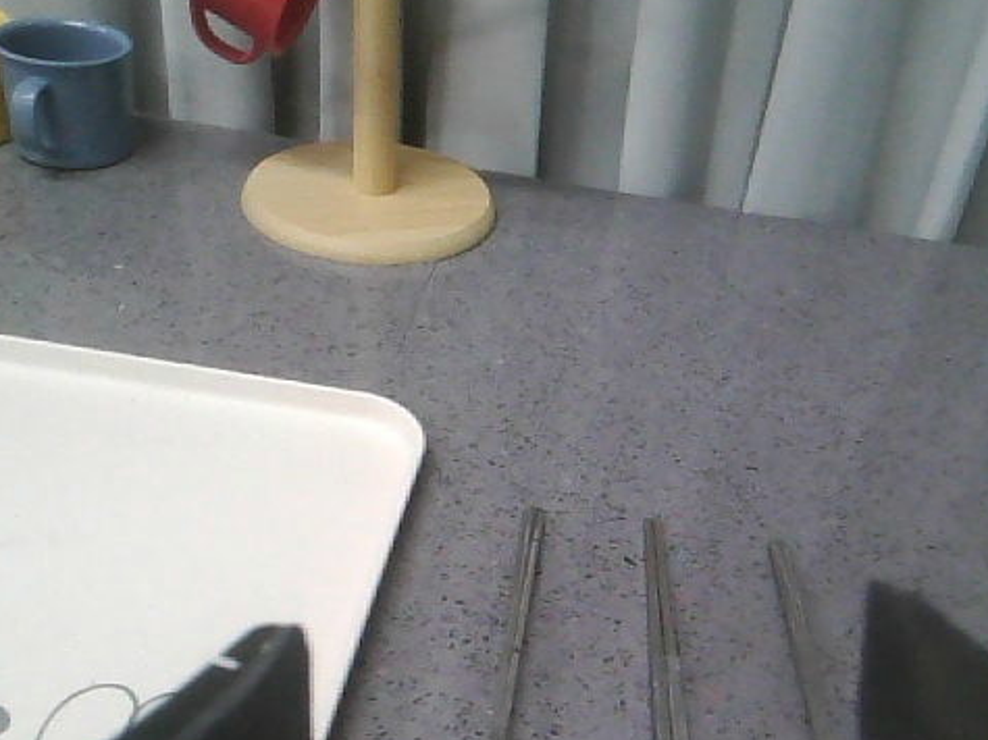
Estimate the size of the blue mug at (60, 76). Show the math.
Physical span ≈ 9.0 cm
Endpoints: (59, 20), (63, 168)
Apparent span = √((63 − 59)² + (168 − 20)²) = 148 px
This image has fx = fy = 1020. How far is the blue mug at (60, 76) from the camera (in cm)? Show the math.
Depth = focal length × physical span ÷ apparent span = 1020 × 9.0 ÷ 148 = 62.0 cm
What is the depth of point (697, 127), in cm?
68.0
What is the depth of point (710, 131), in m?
0.69
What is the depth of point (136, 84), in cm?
68.8
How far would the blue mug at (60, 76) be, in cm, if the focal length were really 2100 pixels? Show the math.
Depth = focal length × physical span ÷ apparent span = 2100 × 9.0 ÷ 148 = 127.7 cm
